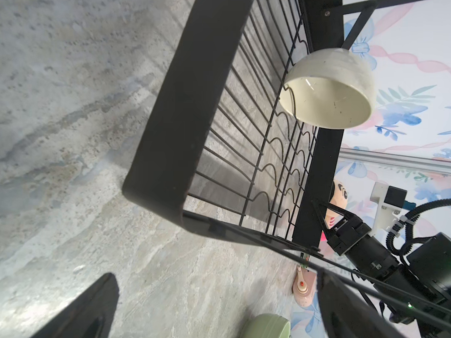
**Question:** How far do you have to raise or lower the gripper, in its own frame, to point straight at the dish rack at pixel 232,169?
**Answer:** Move 31 millimetres down.

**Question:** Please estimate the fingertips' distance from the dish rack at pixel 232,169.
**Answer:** My estimate: 158 millimetres.

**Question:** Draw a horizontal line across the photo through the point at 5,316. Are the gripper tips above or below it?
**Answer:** In the photo, the gripper tips are above the point at 5,316.

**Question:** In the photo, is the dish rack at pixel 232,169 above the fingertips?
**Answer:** Yes.

